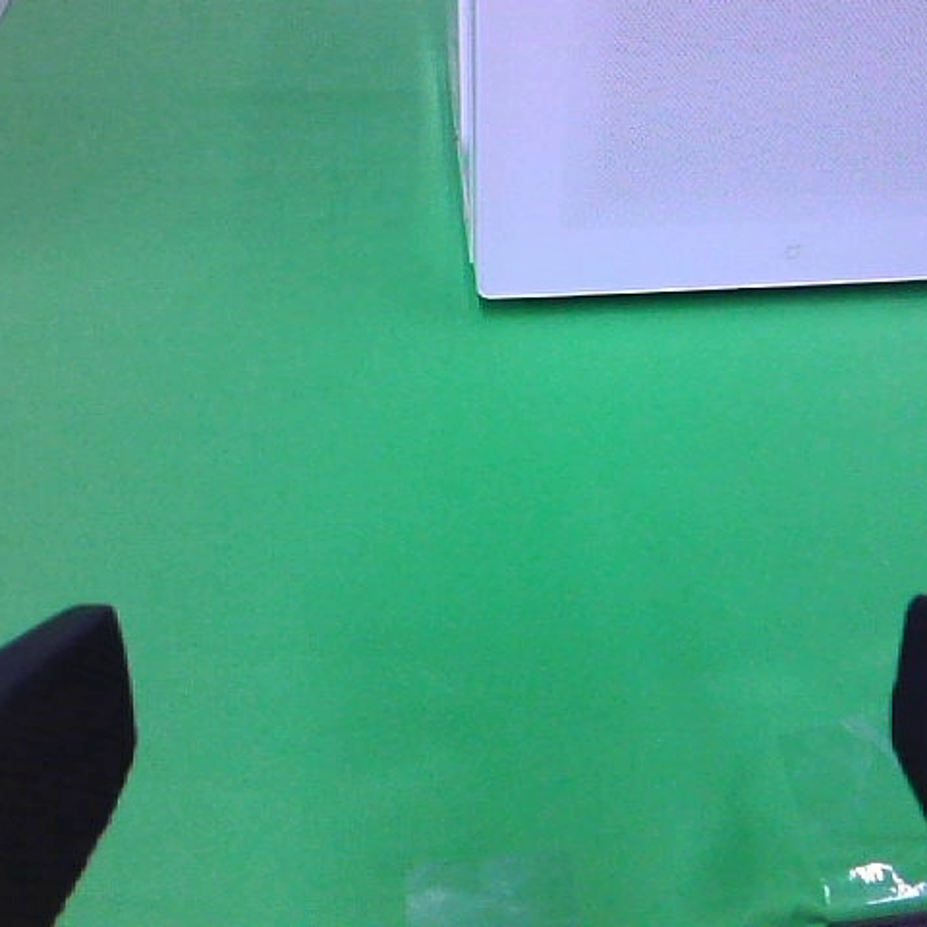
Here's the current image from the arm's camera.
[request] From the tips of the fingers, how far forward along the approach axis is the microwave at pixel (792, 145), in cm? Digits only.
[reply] 40.2
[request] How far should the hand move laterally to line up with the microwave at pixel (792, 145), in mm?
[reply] right by 146
